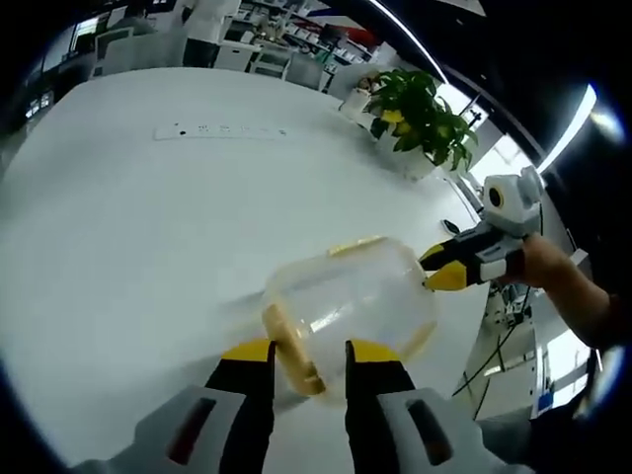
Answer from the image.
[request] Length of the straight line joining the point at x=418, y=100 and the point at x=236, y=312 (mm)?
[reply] 635 mm
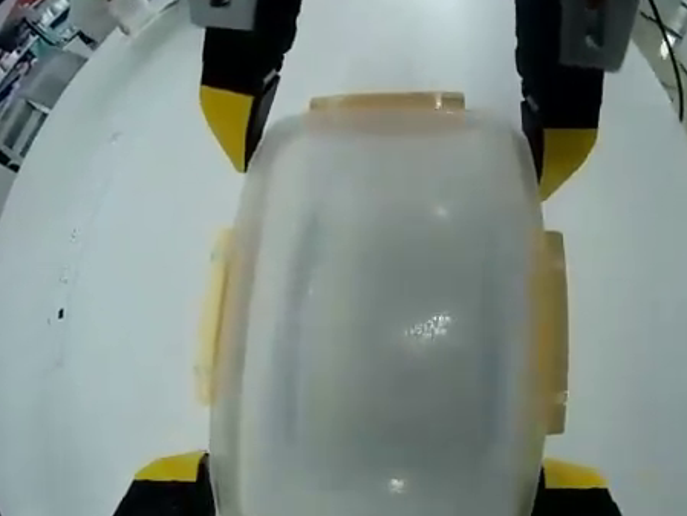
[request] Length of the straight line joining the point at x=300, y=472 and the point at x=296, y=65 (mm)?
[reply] 299 mm
